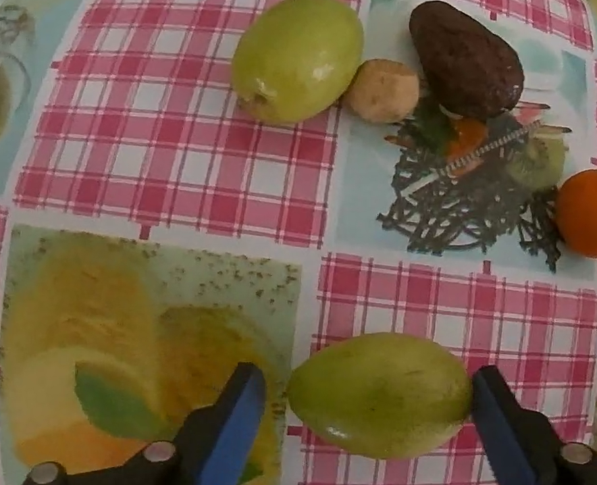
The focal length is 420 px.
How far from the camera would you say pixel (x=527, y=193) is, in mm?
Its depth is about 152 mm.
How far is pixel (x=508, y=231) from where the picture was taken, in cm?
Close to 14.9 cm.
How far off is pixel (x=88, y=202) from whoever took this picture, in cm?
It's 13.9 cm away.
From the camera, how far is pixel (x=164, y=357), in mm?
Close to 133 mm.
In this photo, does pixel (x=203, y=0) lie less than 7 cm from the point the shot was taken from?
no
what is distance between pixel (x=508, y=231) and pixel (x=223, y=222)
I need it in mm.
It's about 108 mm.
